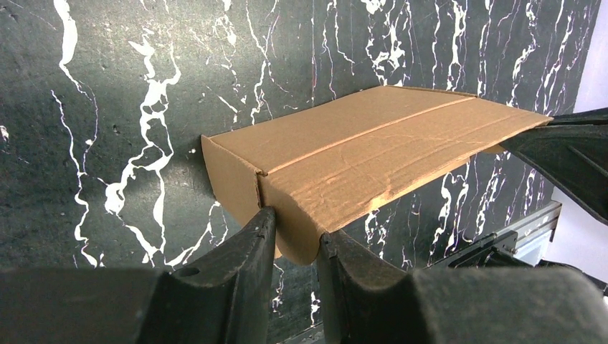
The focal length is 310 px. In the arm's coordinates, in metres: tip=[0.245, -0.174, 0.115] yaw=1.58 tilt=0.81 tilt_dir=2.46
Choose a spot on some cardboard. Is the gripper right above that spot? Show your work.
Cardboard: pixel (325, 161)
Where the gripper would land: (219, 167)
Gap right in the image ~ 0.019 m
Gap up in the image ~ 0.022 m
Image right, in the arm's axes = (cos(yaw), sin(yaw)) = (cos(1.58), sin(1.58)) = (-0.009, 1.000)
Image up, in the arm's axes = (-sin(yaw), cos(yaw)) = (-1.000, -0.009)
Move = gap right * image right + gap up * image up = 0.019 * (-0.009, 1.000) + 0.022 * (-1.000, -0.009) = (-0.022, 0.019) m
Goal = tip + move = (0.245, -0.174) + (-0.022, 0.019) = (0.223, -0.155) m
Distance to move = sqrt((-0.022)**2 + 0.019**2) = 0.029 m
Lined up (within 0.02 m)? 0.029 >= 0.02, so no
